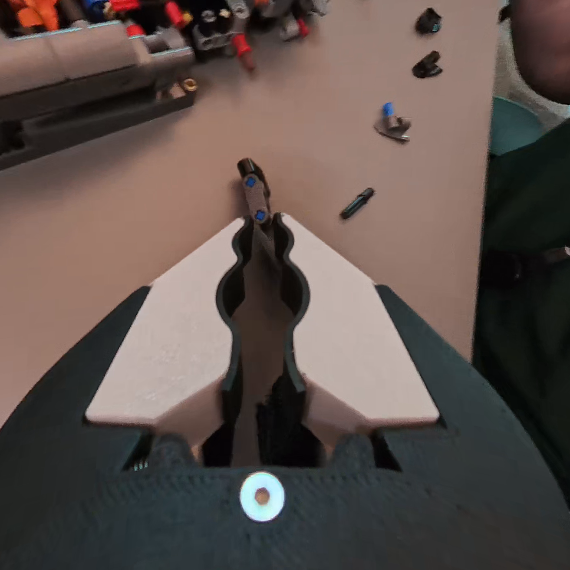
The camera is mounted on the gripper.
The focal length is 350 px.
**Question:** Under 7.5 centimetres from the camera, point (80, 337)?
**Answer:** no

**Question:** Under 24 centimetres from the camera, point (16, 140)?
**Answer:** yes

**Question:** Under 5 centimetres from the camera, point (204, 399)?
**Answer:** no

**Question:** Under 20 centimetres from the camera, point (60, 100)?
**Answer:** yes

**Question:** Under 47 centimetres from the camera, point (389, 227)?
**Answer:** yes

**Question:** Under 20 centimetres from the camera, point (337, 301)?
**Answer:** yes

